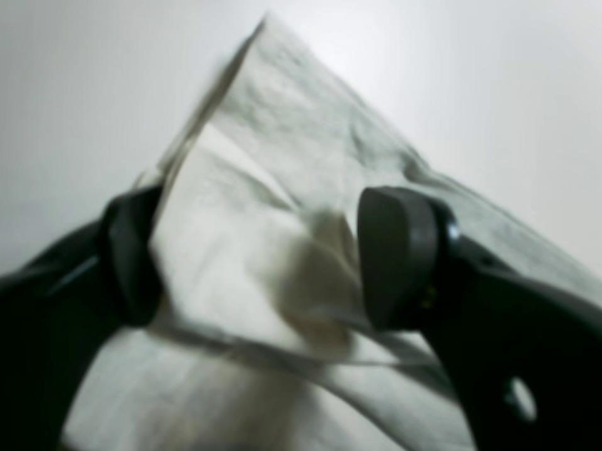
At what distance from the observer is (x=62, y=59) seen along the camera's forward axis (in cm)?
9.8

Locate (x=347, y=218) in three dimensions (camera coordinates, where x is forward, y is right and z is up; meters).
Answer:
(0.113, 0.015, 0.002)

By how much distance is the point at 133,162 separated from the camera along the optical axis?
0.104m

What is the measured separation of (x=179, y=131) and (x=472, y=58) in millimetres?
117

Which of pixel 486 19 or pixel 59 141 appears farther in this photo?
pixel 486 19

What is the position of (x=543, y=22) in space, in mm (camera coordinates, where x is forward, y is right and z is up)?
(149, 99, 83)

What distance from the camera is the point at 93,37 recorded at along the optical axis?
0.100 m

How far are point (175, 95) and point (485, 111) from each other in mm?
120

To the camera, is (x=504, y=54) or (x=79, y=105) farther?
(x=504, y=54)

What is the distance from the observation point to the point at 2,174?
95mm

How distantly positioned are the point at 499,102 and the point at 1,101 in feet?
0.583

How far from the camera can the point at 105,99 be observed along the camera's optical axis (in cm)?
10.2

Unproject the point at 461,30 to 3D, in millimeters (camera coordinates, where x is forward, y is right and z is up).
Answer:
(138, 62, 76)

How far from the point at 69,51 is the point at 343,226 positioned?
0.101 m

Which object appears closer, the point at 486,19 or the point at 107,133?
the point at 107,133

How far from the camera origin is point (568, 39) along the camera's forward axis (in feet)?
0.503

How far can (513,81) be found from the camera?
0.147 meters

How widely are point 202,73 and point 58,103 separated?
45 millimetres

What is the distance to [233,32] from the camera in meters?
0.114

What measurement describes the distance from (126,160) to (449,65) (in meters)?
0.124

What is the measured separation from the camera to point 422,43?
0.438ft
